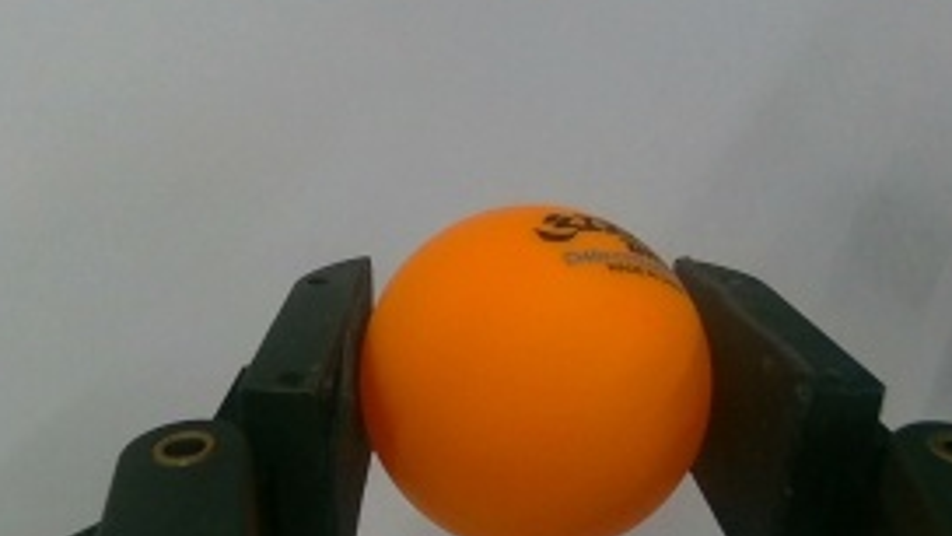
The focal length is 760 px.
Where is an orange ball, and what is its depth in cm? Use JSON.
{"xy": [533, 348], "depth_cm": 8.1}
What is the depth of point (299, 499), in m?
0.078
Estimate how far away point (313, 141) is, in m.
0.219
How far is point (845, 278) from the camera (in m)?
0.217
